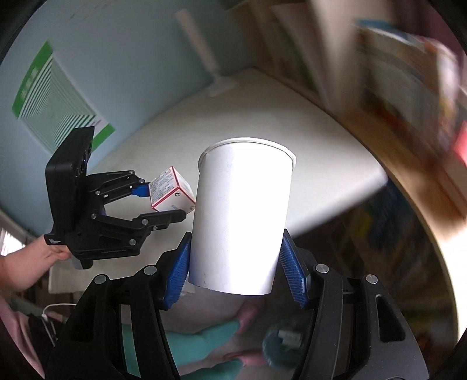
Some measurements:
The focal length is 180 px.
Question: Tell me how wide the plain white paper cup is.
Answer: 6 centimeters

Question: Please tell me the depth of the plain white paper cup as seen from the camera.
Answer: 9 centimeters

